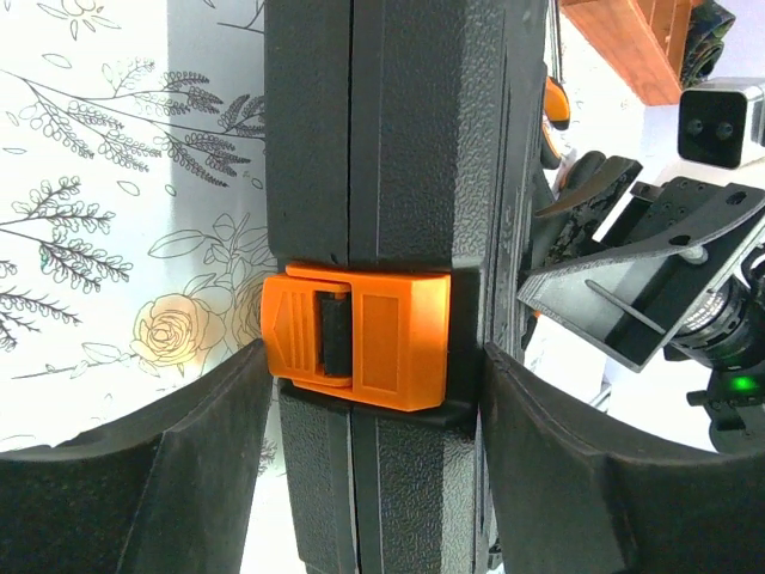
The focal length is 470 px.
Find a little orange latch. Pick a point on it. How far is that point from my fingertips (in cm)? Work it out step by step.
Where the fingertips would meet: at (373, 351), depth ≈ 14.9 cm
Little orange latch: at (395, 337), depth ≈ 12.3 cm
Forward = object depth − fingertip depth = 12.3 − 14.9 = -2.6 cm
Right of the fingertips ≈ 0.6 cm
Down from the fingertips ≈ -0.7 cm
Straight-line distance = √(forward² + right² + down²) = √((-2.6)² + 0.6² + (-0.7)²) = 2.8 cm
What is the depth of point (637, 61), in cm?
45.6
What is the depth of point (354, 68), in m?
0.12
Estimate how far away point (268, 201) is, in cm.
13.8
